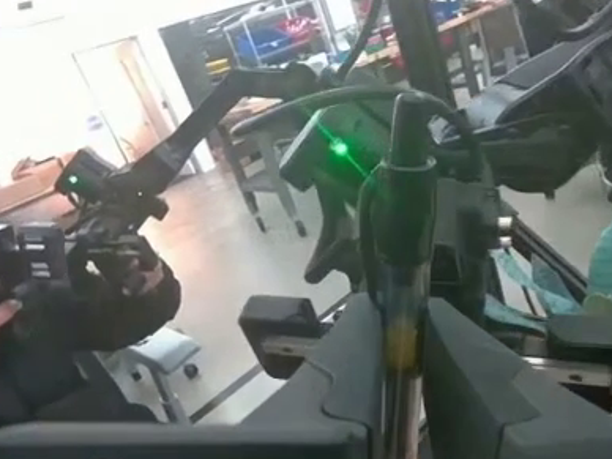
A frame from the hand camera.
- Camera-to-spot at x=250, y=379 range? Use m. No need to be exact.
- Estimated at 2.4 meters.
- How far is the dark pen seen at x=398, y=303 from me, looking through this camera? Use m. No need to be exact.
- About 0.1 meters.
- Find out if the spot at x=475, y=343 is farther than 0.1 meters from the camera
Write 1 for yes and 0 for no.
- 0
